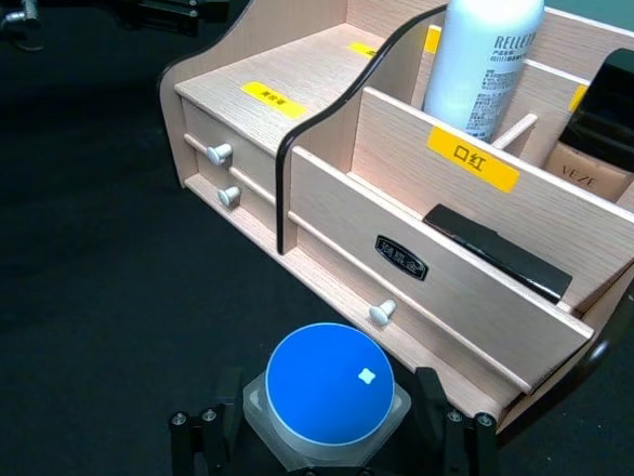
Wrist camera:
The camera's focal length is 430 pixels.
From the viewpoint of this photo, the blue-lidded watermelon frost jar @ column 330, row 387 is 0.173 m away.
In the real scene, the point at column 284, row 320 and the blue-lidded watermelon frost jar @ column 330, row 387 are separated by 0.088 m, point to point.
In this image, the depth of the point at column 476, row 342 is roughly 0.201 m.
